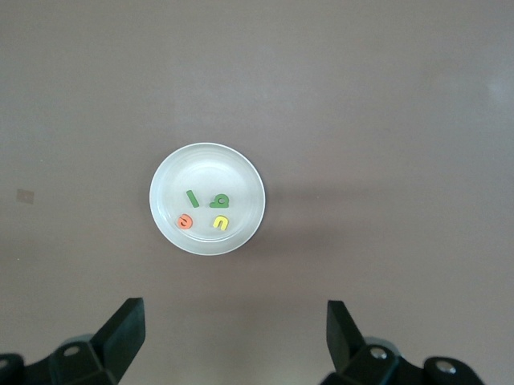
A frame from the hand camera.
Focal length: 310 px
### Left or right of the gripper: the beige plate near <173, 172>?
Should be left.

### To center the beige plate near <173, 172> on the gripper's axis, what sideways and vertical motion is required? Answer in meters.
It's 0.135 meters left and 0.052 meters up in the gripper's frame.

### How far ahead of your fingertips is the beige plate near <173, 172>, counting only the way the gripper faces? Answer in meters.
About 0.388 meters, forward only.

